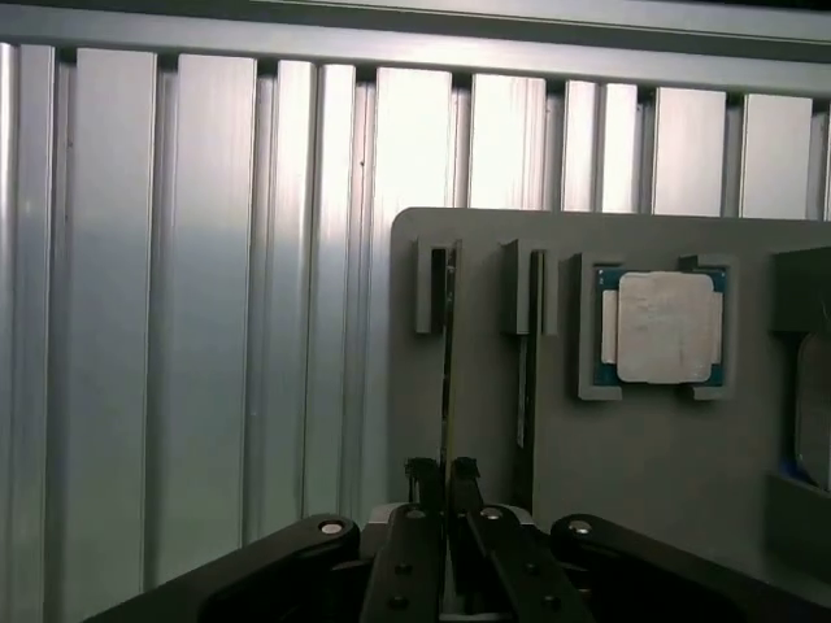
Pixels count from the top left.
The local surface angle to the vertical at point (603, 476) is 89 deg.
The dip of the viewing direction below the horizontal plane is 86 deg.
